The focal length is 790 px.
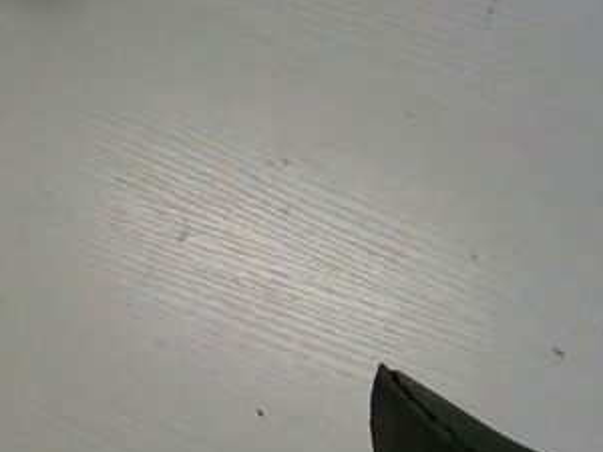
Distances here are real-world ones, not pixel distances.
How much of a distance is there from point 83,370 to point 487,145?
0.20m

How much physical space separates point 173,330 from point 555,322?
0.527 ft

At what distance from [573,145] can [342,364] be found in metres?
0.14

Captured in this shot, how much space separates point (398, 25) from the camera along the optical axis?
0.38m

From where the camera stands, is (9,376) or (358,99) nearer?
(9,376)

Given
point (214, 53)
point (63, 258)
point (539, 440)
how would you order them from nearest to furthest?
point (539, 440) < point (63, 258) < point (214, 53)

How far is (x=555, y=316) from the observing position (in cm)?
34.2

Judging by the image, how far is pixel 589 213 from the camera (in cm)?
35.3

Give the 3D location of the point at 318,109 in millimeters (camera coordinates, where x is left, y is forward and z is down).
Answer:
(-7, 366, -52)

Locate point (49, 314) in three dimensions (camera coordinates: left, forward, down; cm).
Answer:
(11.4, 34.3, 4.0)

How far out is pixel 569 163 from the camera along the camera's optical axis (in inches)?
14.12

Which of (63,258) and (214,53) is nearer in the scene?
(63,258)

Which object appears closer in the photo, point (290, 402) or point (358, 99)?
point (290, 402)

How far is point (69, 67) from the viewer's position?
37.3cm

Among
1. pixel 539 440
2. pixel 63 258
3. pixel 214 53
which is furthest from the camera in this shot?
pixel 214 53

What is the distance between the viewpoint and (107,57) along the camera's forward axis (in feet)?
1.23

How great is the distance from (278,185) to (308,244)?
30mm

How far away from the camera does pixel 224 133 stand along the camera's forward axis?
0.36 metres

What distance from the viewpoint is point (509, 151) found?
360 millimetres

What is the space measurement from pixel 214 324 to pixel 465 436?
0.785 ft

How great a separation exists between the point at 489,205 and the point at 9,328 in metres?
0.22

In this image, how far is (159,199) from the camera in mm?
356

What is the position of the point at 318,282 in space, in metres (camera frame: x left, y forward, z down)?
(-0.007, 0.346, 0.025)
